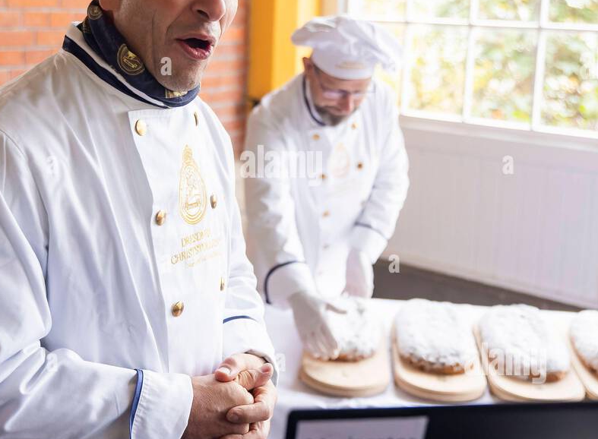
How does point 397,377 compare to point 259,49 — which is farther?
point 259,49

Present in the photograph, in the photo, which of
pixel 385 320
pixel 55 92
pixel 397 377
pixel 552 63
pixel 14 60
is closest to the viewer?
pixel 55 92

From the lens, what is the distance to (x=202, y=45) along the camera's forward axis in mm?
1262

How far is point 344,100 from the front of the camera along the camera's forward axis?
2.46m

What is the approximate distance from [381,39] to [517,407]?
1.94 m

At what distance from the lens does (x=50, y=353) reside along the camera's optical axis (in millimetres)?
1137

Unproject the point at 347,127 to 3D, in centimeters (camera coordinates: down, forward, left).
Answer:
(-32, 265, -17)

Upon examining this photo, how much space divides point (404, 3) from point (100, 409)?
373cm

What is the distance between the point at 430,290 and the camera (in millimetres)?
4267

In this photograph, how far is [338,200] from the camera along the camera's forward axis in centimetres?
273

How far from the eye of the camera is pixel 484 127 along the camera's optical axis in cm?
416

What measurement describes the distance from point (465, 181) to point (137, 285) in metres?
3.23

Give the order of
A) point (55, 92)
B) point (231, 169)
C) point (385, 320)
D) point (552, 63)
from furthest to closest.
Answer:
1. point (552, 63)
2. point (385, 320)
3. point (231, 169)
4. point (55, 92)

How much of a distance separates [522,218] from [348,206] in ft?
5.29

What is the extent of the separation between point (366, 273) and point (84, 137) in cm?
157

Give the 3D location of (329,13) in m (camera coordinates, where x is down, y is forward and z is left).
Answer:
(-1.24, 4.59, -0.18)

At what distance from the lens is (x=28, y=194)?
109 centimetres

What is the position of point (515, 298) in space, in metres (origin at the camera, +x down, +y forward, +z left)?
(0.41, 4.09, -1.14)

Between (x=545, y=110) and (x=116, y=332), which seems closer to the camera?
(x=116, y=332)

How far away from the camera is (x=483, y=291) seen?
13.7 ft

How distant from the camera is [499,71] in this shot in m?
4.11

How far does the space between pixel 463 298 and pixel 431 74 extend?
4.20ft

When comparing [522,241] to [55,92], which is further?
[522,241]
